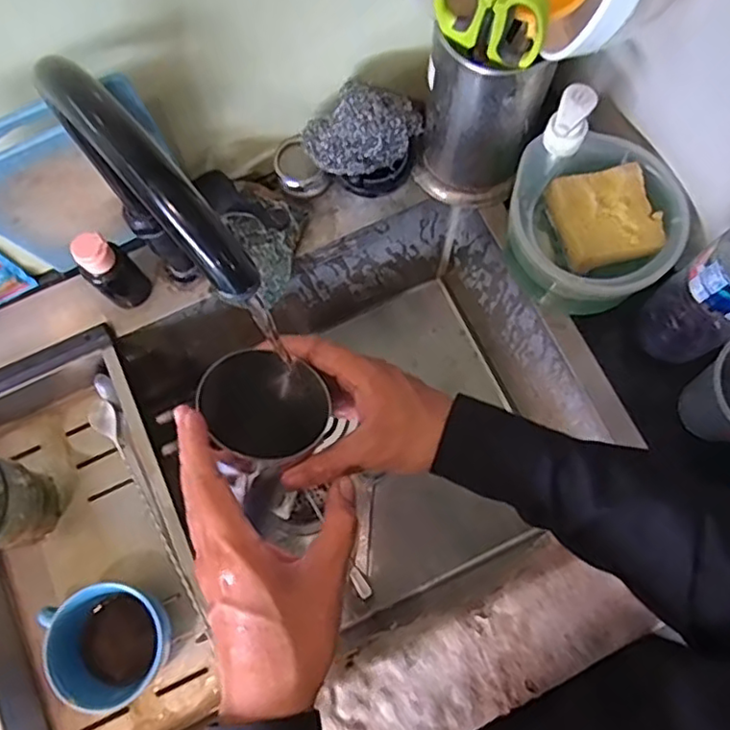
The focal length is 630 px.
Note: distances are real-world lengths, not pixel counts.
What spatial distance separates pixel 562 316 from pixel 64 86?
43.5 centimetres

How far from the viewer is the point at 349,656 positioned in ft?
1.707

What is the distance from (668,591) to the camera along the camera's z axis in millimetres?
389

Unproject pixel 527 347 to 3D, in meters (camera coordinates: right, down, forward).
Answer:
(0.165, -0.018, 0.638)

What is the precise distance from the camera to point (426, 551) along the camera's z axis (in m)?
0.947

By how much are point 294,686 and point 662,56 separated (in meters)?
0.515

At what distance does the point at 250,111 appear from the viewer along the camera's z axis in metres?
0.523

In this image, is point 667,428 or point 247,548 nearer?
point 247,548

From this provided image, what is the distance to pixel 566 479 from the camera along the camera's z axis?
0.404 meters

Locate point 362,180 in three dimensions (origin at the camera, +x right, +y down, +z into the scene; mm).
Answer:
(-2, -169, 574)

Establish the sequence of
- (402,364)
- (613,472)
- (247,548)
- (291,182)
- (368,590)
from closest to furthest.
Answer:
(247,548)
(613,472)
(291,182)
(368,590)
(402,364)

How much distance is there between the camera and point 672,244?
1.669 ft

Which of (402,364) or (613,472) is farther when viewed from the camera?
(402,364)

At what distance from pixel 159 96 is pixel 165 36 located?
0.173 ft

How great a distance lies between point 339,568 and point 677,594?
0.690ft

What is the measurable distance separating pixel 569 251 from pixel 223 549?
1.209 feet

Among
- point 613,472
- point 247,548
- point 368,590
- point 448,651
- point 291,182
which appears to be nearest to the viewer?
point 247,548

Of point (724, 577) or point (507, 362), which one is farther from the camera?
point (507, 362)

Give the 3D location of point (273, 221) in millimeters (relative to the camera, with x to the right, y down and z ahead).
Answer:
(-78, -121, 532)

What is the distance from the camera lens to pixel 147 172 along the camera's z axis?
10.37 inches

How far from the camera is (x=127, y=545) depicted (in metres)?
0.580

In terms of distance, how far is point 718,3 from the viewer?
1.450 feet

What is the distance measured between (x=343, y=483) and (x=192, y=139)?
324 millimetres
